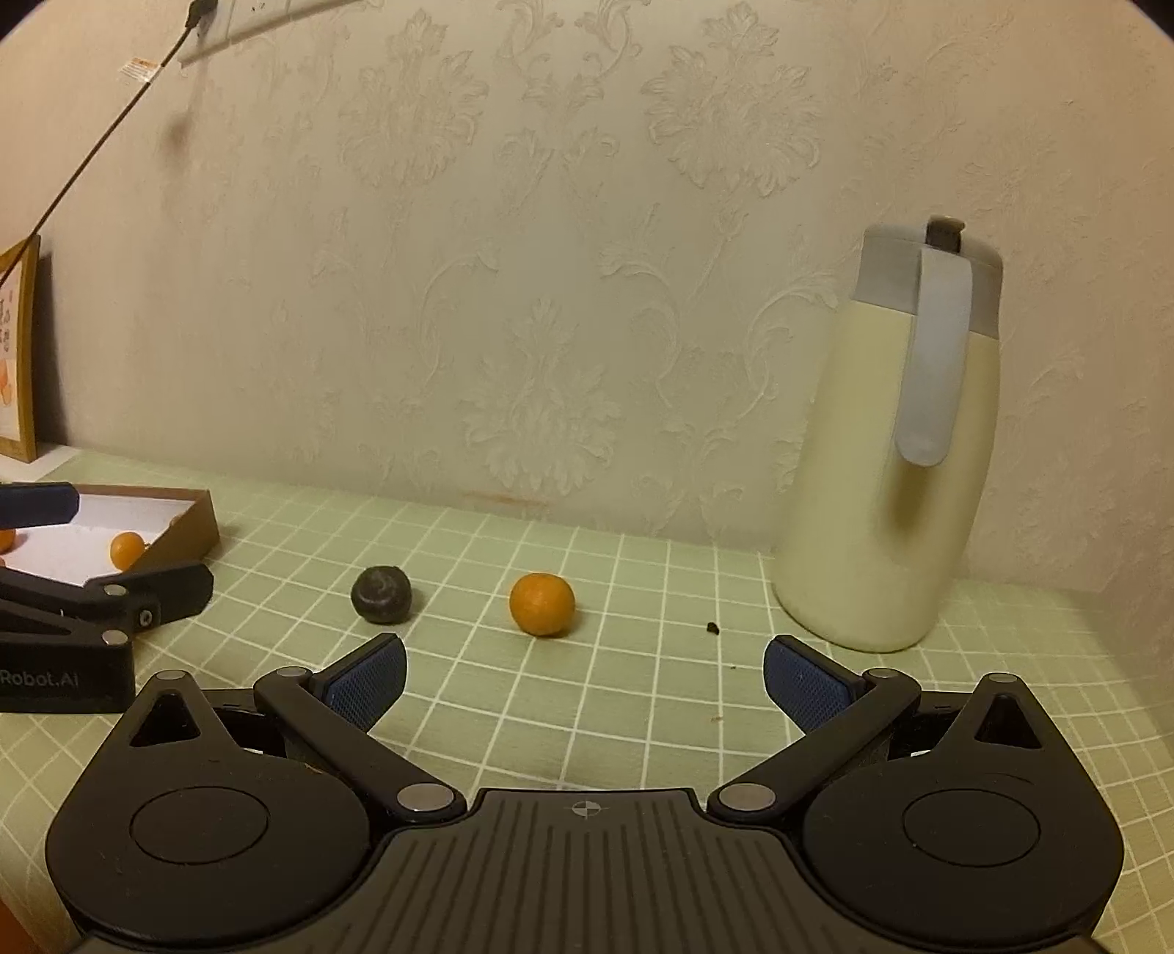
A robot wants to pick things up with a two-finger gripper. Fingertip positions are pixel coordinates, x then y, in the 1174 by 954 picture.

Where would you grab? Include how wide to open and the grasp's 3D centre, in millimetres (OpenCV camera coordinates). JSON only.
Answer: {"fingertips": [[473, 611], [610, 627]], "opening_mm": 87, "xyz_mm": [-28, 70, 339]}

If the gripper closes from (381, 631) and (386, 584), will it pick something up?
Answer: Yes

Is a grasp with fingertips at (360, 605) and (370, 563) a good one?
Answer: No

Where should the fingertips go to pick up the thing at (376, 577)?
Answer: [[329, 605], [441, 605]]

